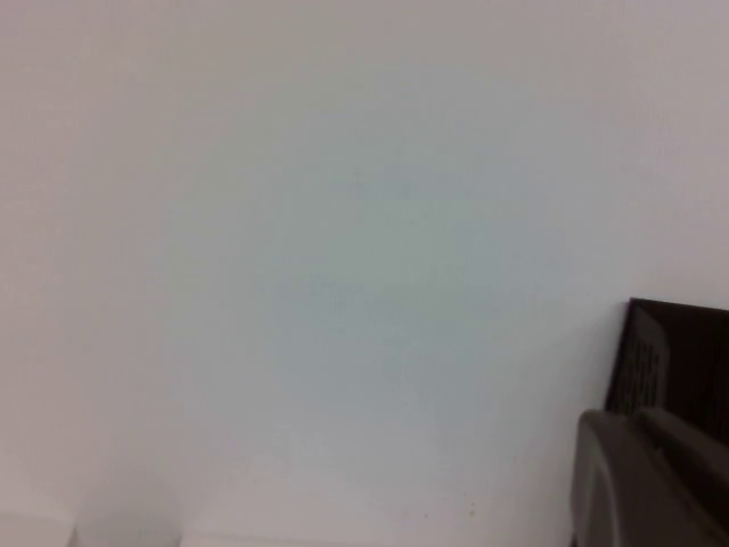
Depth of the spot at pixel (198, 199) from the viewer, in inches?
21.4 in

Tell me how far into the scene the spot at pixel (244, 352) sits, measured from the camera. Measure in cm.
58.7 cm

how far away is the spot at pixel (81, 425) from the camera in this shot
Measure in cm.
59.9 cm

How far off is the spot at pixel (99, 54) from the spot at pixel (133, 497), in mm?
378 mm

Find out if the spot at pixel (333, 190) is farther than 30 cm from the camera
yes

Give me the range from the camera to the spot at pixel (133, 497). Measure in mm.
621 mm

